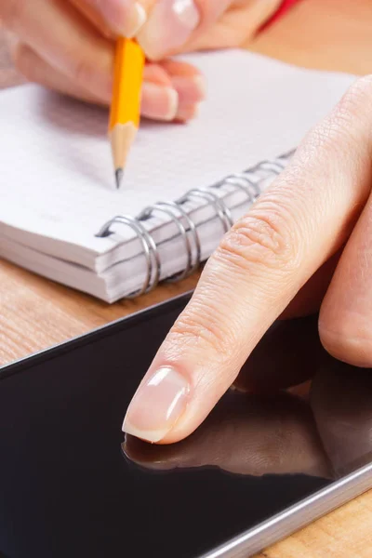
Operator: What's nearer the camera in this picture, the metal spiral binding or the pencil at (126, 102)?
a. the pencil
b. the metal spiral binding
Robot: b
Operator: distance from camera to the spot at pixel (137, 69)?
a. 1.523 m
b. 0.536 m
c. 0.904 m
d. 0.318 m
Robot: d
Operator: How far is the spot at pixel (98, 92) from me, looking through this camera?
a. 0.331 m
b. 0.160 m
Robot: a
